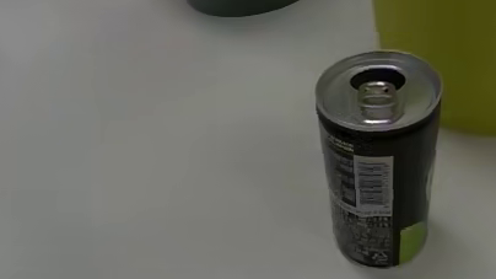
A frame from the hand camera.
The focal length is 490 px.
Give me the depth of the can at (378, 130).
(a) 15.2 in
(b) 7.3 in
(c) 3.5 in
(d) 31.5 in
(b)
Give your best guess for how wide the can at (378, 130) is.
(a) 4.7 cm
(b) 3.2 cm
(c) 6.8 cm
(a)
